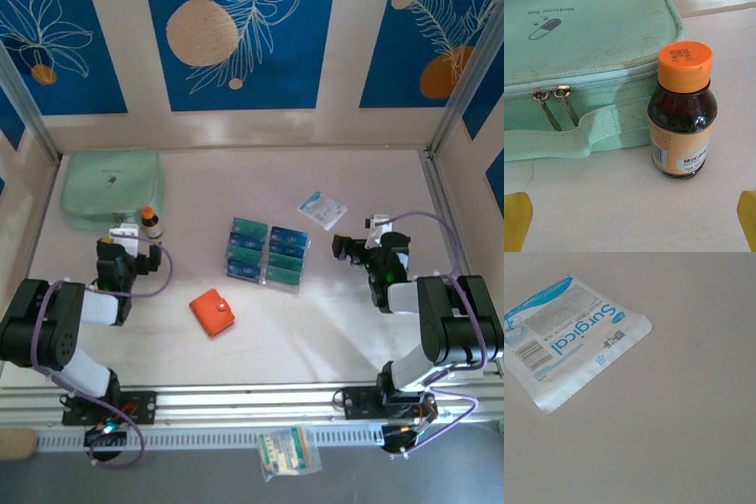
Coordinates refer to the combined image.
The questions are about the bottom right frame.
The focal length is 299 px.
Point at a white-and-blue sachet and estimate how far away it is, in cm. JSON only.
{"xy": [562, 338], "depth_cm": 22.2}
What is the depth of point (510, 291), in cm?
27.7
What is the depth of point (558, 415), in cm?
18.6
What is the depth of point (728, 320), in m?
0.211
